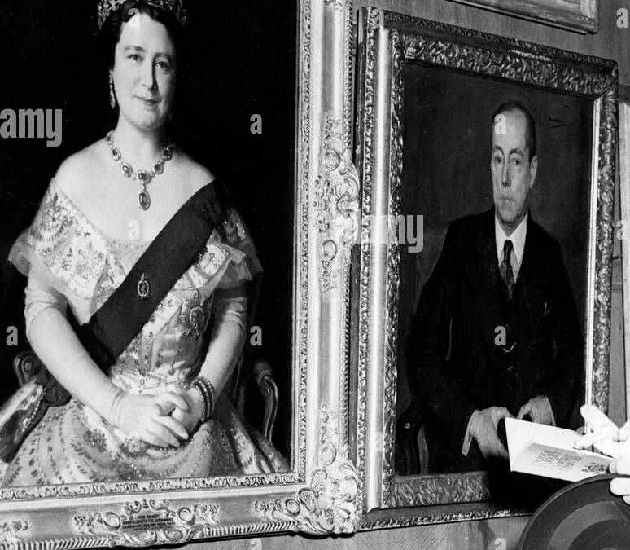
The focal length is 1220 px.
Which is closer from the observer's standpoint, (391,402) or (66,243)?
(66,243)

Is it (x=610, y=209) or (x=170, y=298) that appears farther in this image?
(x=610, y=209)

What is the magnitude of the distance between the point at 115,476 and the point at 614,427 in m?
1.15

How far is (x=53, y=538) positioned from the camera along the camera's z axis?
9.02 feet

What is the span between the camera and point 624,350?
164 inches

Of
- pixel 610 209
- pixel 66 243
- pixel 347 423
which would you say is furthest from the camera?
pixel 610 209

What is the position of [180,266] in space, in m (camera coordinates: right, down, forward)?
(-0.33, -0.02, 3.01)

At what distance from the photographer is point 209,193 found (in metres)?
3.08

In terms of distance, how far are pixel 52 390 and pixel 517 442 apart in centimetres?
106

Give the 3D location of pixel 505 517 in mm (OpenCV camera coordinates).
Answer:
(587, 749, 3749)

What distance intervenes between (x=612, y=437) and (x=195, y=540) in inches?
41.9

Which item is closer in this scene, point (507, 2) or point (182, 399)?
point (182, 399)

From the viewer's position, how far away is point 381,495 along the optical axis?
3365mm

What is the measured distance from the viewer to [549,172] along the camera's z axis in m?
3.86

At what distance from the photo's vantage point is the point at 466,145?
3624 mm

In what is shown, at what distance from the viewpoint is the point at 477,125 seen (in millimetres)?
3647

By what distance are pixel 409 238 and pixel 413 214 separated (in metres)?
0.07

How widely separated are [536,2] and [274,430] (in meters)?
1.66

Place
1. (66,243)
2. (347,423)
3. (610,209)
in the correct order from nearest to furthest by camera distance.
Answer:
(66,243), (347,423), (610,209)

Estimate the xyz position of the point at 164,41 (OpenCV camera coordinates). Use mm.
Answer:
(-365, -568, 2991)

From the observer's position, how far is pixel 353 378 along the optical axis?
132 inches

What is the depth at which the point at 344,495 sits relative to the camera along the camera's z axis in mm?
3228

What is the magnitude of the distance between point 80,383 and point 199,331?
346mm
